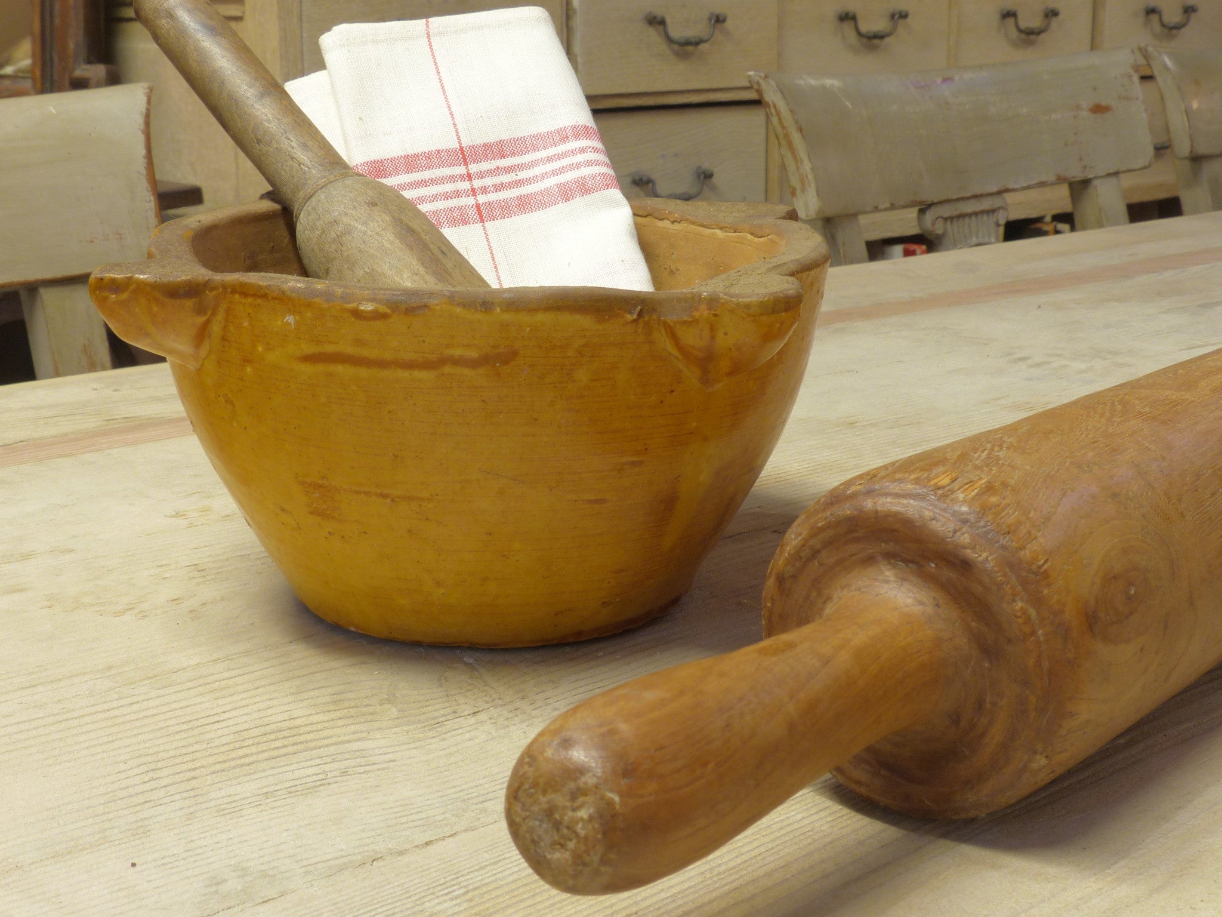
Q: Give me the depth of the curved wooden chair rail at (957, 144). I need it in millimeters. A rough figure will do.
A: approximately 1922 millimetres
Q: How far is the spot at (427, 579) from where the picture was taken? I need it in millimeters. A rough figure will do.
A: approximately 873 millimetres
Q: How much distance separates the camera from the spot at (721, 723)? I need it in millimeters. A rough figure will do.
A: approximately 694 millimetres
